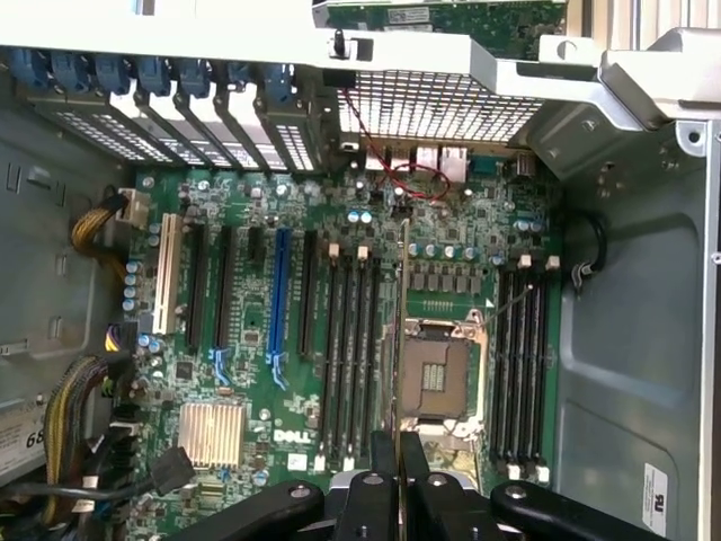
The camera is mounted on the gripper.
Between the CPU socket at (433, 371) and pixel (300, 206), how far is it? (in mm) 157
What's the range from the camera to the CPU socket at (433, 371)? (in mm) 324
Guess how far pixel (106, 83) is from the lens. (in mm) 215
